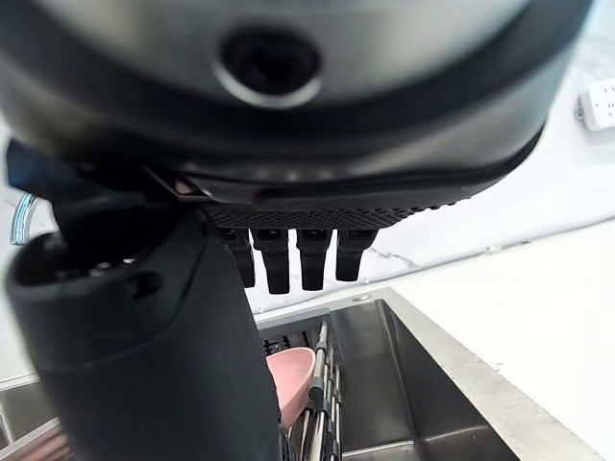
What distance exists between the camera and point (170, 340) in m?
0.052

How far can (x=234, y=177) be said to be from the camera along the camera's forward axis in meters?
0.058

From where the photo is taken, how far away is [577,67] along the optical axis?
472mm

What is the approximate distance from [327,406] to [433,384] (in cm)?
10.6

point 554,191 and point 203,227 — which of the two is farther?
point 554,191

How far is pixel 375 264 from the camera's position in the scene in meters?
0.560

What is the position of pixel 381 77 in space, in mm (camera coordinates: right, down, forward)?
(12, -26, 47)

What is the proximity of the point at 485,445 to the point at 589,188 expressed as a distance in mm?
604

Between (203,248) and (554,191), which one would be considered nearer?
(203,248)

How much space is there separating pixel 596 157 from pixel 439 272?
327mm

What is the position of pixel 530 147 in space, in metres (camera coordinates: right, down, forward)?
(0.049, -0.021, 0.063)

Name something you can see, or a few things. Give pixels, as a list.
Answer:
- plate (293, 379)

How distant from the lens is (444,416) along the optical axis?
0.406 ft

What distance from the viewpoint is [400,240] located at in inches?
21.92

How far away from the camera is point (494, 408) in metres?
0.089

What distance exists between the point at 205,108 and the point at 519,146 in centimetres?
6.3

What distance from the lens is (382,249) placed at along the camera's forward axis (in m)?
0.563
